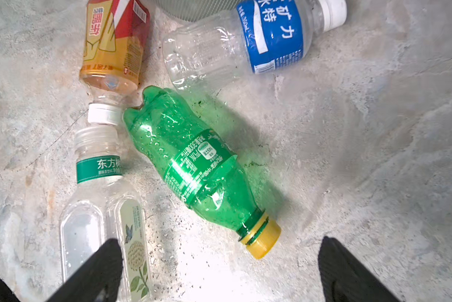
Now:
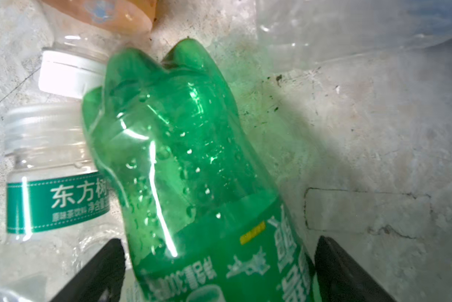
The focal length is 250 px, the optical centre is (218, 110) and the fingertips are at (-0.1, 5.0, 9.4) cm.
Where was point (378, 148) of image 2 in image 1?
[244, 127]
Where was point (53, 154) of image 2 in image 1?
[97, 146]
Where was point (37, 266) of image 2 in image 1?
[94, 191]
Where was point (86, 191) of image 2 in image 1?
[111, 163]
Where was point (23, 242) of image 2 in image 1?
[86, 183]
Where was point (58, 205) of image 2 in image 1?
[100, 167]
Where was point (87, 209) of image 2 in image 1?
[112, 171]
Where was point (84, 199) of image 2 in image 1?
[111, 166]
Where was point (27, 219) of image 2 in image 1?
[88, 174]
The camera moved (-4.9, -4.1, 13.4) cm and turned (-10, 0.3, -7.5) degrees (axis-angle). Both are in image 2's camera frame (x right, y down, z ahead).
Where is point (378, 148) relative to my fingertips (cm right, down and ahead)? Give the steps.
Same point in image 1: (244, 127)
Lens distortion: small
With the camera's turn undone = (244, 127) rotated by (10, -0.3, 7.5) degrees = (243, 87)
Disparity in x = 243 - 378 = -135 px
Pixels from centre = 243 - 218 = 25 px
Depth = (focal length * move right - pixels from centre * move ahead) / disparity = (250 * (-4.9) - 25 * 13.4) / (-135) = (-1225 - 335) / (-135) = -1560 / (-135) = 11.6 cm
Right of the camera = (x - centre x) * depth / focal length = (378 - 218) * 11.6 / 250 = 7.4 cm
Down from the camera = (y - centre y) * depth / focal length = (148 - 110) * 11.6 / 250 = 1.8 cm
Offset = (right, down, depth) - fingertips = (7.4, 1.8, 11.6) - (-0.1, 5.0, 9.4) = (7.5, -3.2, 2.2) cm
Between the fingers? no
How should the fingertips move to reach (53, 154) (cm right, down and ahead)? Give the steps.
Same point in image 1: (97, 146)
Lens distortion: small
With the camera's turn undone = (97, 146) rotated by (10, -0.3, 7.5) degrees = (95, 86)
Disparity in y = 86 - 154 = -68 px
Pixels from centre = 86 - 110 = -24 px
Depth = (focal length * move down - pixels from centre * move ahead) / disparity = (250 * (-4.1) - (-24) * 13.4) / (-68) = (-1025 - (-321.6)) / (-68) = -703.4 / (-68) = 10.3 cm
Right of the camera = (x - centre x) * depth / focal length = (53 - 218) * 10.3 / 250 = -6.8 cm
Down from the camera = (y - centre y) * depth / focal length = (154 - 110) * 10.3 / 250 = 1.8 cm
Offset = (right, down, depth) - fingertips = (-6.8, 1.8, 10.3) - (-0.1, 5.0, 9.4) = (-6.7, -3.2, 0.9) cm
Between the fingers? no
